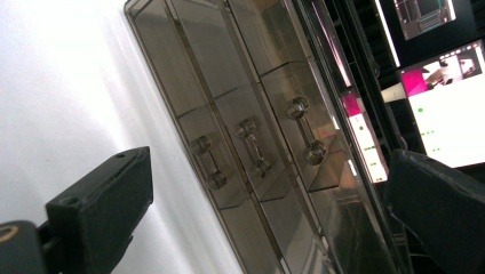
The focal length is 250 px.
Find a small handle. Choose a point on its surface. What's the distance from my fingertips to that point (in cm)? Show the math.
Where the fingertips would meet: at (261, 151), depth ≈ 11.2 cm
Small handle: at (216, 179), depth ≈ 15.8 cm
Ahead = object depth - fingertip depth = 15.8 - 11.2 = 4.6 cm
Right of the fingertips ≈ -2.5 cm
Down from the fingertips ≈ 2.1 cm
Straight-line distance = sqrt(ahead^2 + right^2 + down^2) = sqrt(4.6^2 + (-2.5)^2 + 2.1^2) = 5.6 cm
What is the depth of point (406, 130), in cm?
110.0
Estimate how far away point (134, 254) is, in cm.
12.5
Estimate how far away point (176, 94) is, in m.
0.163
